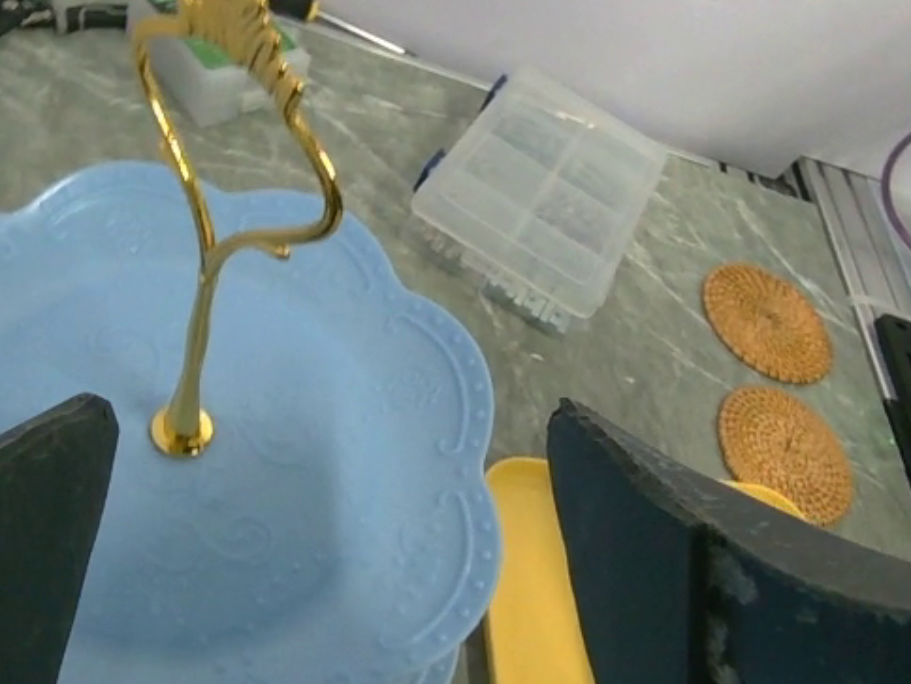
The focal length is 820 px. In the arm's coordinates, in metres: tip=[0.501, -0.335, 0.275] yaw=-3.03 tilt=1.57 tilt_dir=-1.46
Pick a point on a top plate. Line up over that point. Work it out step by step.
Top plate: at (298, 551)
Going straight down, the gripper lands at: (279, 521)
Offset right in the image ≈ 0.004 m
Offset up in the image ≈ -0.007 m
Image right, in the arm's axes = (cos(yaw), sin(yaw)) = (cos(-3.03), sin(-3.03)) = (-0.994, -0.111)
Image up, in the arm's axes = (-sin(yaw), cos(yaw)) = (0.111, -0.994)
Move = offset right * image right + offset up * image up = 0.004 * (-0.994, -0.111) + (-0.007) * (0.111, -0.994) = (-0.005, 0.007) m
Target = tip + move = (0.501, -0.335) + (-0.005, 0.007) = (0.496, -0.328) m
Length of the move = sqrt((-0.005)^2 + 0.007^2) = 0.009 m
Already lined up (within 0.02 m)? 0.009 < 0.02, so yes
